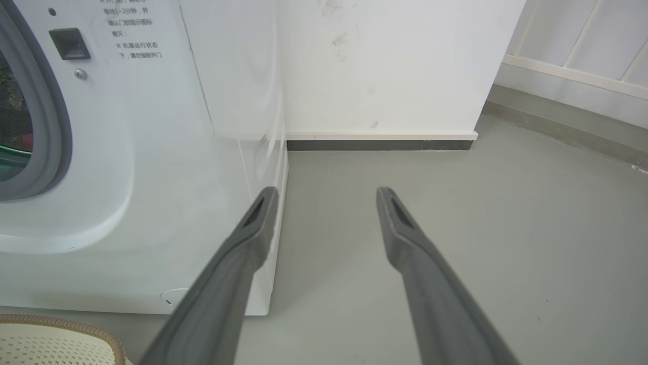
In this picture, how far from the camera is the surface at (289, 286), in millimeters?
545
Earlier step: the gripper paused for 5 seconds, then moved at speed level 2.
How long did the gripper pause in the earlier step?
5 seconds
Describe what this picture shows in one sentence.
Two grey gripper fingers reach out over a smooth grey floor, beside a white front-loading machine with a round door and in front of a white wall.
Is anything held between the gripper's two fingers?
No, nothing is held.
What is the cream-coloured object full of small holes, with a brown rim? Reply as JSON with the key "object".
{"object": "basket"}
